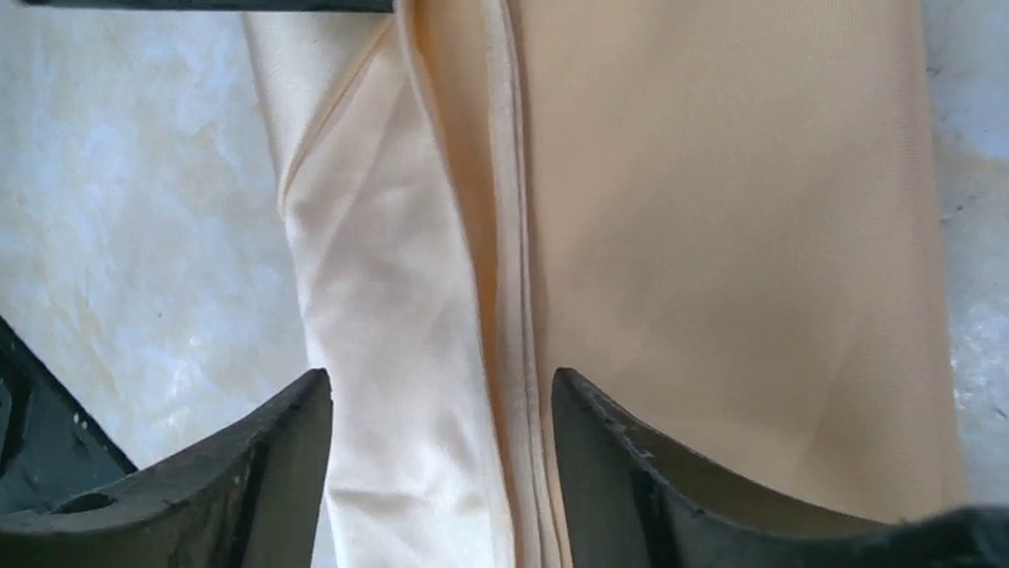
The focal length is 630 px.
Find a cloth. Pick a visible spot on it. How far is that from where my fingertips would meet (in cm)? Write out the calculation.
Where the fingertips would meet: pixel (442, 381), depth ≈ 14.9 cm
Cloth: pixel (604, 152), depth ≈ 15.4 cm
Ahead = object depth - fingertip depth = 15.4 - 14.9 = 0.5 cm
Right of the fingertips ≈ 4.0 cm
Down from the fingertips ≈ -5.6 cm
Total distance = sqrt(ahead^2 + right^2 + down^2) = sqrt(0.5^2 + 4.0^2 + (-5.6)^2) = 6.9 cm
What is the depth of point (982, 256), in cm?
12.4
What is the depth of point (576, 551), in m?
0.119
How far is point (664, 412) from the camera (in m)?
0.159
